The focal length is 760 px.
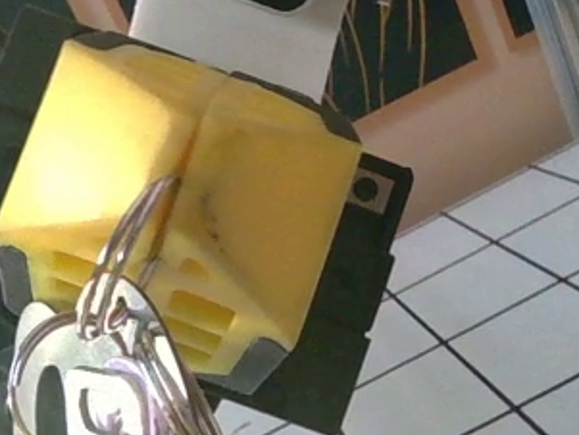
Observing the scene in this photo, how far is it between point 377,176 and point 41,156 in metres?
0.10

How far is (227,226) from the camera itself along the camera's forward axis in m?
0.10

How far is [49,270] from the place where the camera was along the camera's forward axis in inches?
4.49

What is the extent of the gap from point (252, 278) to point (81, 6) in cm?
66.8

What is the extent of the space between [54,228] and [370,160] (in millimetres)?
100

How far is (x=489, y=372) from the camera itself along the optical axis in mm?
534

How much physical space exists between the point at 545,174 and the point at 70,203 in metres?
0.72

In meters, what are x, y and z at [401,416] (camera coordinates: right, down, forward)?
(0.074, 0.135, 0.529)

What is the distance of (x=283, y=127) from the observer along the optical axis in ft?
0.34

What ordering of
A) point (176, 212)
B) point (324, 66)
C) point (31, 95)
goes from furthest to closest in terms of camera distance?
point (324, 66), point (31, 95), point (176, 212)

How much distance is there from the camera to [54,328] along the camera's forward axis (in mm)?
129

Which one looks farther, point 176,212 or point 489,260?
point 489,260

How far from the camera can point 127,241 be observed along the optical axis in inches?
3.67

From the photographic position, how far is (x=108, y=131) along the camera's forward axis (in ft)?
0.33

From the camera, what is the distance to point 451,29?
80.5 centimetres

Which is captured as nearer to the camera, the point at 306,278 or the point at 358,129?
the point at 306,278

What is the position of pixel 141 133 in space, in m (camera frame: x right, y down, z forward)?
(-0.019, -0.011, 0.097)

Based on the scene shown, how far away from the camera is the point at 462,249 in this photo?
0.70 m

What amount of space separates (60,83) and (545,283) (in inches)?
21.35

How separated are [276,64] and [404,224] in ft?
2.14

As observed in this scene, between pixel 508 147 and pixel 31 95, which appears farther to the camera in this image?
pixel 508 147

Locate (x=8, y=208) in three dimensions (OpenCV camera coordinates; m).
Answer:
(-0.043, -0.001, 0.111)

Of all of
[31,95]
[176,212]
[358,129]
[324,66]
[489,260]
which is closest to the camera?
[176,212]
